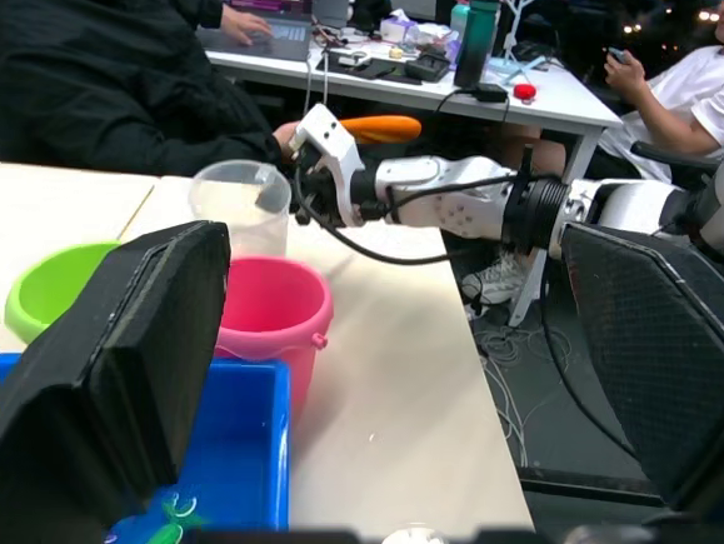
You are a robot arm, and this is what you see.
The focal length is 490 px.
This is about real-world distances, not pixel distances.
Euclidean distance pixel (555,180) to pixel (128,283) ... 0.369 m
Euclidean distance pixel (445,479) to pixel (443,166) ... 0.244 m
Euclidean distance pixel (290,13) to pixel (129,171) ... 0.611 m
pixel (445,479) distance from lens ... 0.351 m
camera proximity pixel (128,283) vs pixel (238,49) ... pixel (128,283)
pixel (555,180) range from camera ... 0.378 m
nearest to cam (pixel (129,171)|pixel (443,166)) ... pixel (443,166)
